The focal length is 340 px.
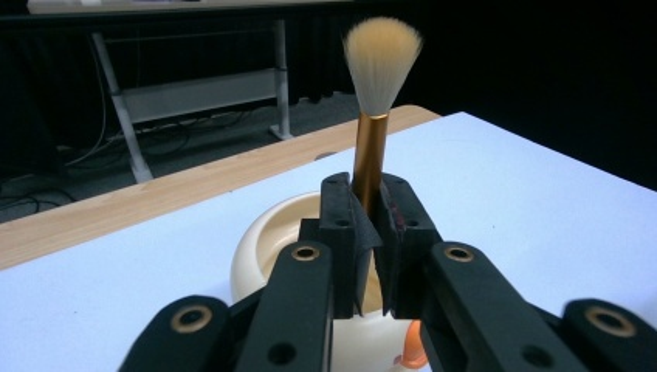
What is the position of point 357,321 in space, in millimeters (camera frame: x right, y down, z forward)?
(11, 52, 127)

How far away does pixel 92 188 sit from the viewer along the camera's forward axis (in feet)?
4.79

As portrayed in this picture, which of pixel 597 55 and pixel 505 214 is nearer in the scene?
pixel 505 214

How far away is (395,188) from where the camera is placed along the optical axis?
0.332 ft

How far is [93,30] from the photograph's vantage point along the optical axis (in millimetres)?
790

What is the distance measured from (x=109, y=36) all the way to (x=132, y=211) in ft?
3.99

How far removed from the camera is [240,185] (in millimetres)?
388

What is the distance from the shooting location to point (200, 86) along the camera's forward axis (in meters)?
1.48

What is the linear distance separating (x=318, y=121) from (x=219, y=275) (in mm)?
1841

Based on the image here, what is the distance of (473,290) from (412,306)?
0.083 ft

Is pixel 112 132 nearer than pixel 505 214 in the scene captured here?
No

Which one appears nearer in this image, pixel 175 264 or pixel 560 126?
pixel 175 264

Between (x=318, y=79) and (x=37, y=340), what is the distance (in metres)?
2.10

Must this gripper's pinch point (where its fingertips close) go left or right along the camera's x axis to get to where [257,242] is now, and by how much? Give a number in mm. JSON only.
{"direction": "left", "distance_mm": 43}

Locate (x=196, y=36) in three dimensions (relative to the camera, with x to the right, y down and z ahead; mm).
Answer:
(-547, -623, 1392)

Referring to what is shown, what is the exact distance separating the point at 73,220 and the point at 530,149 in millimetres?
540

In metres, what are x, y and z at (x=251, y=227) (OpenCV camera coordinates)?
(-0.038, 0.021, 0.167)

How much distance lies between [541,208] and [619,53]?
732mm

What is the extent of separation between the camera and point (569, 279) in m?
0.27

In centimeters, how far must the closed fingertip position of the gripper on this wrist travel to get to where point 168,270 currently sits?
21.3

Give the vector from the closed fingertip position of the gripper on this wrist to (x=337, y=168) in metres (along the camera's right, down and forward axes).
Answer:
(0.001, -0.026, 0.272)

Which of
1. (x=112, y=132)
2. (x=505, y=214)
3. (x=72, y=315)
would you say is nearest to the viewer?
(x=72, y=315)

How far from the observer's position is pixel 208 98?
1.52 metres

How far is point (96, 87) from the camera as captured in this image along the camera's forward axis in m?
1.45

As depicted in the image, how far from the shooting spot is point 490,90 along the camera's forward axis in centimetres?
110.3

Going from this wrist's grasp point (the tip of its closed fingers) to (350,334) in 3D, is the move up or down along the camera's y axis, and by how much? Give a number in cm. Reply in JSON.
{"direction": "down", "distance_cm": 4.9}

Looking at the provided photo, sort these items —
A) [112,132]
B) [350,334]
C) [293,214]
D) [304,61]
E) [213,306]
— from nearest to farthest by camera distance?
1. [213,306]
2. [350,334]
3. [293,214]
4. [112,132]
5. [304,61]
